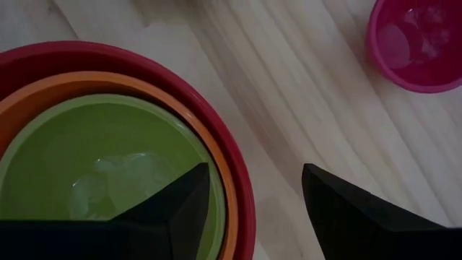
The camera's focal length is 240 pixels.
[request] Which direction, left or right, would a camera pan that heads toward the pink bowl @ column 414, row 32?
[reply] Right
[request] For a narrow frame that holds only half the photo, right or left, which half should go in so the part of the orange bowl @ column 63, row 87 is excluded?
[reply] Right
